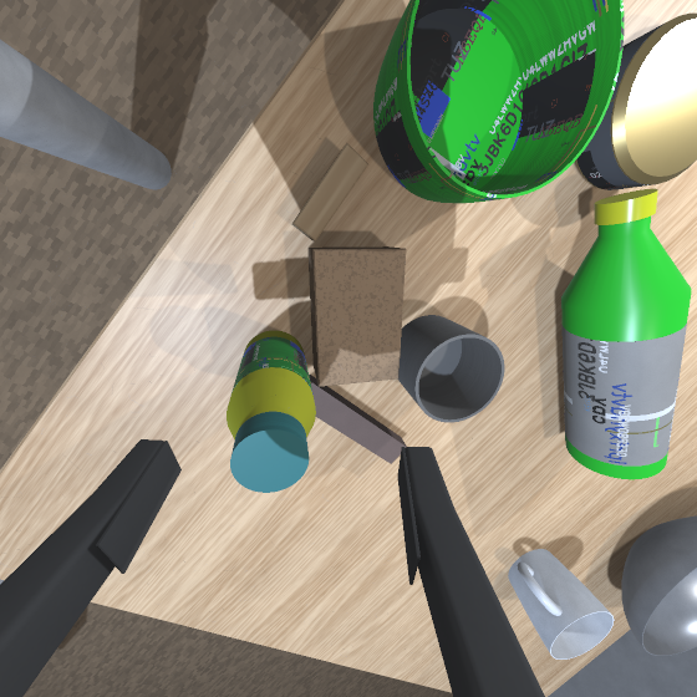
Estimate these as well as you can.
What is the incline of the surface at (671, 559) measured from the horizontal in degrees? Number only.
69
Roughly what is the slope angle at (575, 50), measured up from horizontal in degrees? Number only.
88
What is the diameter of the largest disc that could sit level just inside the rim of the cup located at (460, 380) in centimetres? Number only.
5.8
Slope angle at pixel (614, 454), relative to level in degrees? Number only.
48
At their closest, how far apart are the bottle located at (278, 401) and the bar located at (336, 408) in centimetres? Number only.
0.7
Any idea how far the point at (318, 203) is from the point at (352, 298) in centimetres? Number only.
5.6
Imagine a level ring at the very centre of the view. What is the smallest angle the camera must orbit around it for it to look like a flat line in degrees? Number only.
67
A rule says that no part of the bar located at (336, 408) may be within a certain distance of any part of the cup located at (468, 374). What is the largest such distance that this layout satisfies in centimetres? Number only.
3.8
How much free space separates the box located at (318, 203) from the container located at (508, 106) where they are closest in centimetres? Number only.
1.4
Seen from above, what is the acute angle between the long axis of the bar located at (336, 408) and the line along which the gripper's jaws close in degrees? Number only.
41
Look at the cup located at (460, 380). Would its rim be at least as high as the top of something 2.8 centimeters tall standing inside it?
Yes.
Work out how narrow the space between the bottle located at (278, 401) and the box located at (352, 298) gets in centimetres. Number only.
0.6
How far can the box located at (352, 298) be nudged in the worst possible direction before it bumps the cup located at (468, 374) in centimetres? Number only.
0.4
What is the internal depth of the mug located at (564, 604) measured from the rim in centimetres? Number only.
6.9
